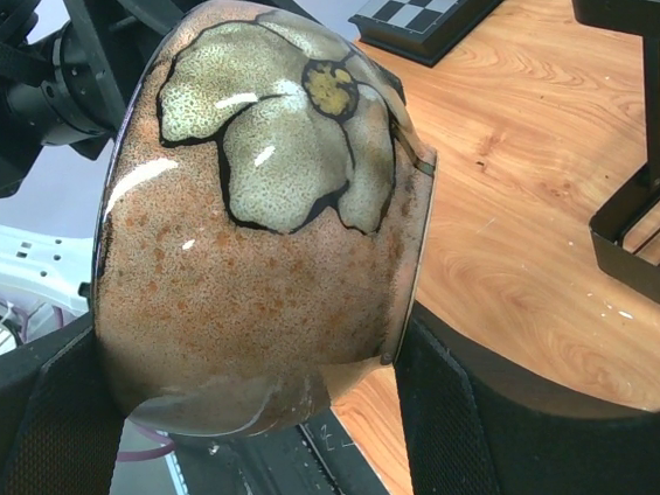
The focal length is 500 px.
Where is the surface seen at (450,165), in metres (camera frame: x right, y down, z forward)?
(0.121, -0.084, 0.520)

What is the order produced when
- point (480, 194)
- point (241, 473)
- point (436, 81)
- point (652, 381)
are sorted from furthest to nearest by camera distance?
point (436, 81)
point (480, 194)
point (241, 473)
point (652, 381)

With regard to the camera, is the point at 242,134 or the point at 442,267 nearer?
the point at 242,134

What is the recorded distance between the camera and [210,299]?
0.10 metres

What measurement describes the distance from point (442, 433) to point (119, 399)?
6.9cm

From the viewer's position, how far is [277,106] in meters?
0.10

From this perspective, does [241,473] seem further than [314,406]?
Yes

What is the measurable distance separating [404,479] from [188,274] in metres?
0.34

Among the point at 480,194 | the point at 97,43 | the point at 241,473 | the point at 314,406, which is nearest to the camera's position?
the point at 314,406

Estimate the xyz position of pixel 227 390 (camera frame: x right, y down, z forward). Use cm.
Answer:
(-2.2, 3.0, 10.6)

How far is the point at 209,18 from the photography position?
113 mm

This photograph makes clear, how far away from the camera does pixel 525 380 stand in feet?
0.29

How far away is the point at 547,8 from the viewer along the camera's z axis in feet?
1.90

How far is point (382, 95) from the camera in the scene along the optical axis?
0.12 meters

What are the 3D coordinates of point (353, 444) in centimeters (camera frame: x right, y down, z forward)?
(1.8, 16.1, 41.9)

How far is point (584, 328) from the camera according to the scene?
0.38m

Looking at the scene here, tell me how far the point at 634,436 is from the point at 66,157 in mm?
754

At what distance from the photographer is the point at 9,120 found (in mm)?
256

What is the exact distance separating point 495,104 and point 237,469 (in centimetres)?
44.0

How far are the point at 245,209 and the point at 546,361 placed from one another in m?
0.34

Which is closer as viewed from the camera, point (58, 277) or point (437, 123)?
point (58, 277)

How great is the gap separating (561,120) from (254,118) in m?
0.46

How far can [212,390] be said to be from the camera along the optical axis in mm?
106
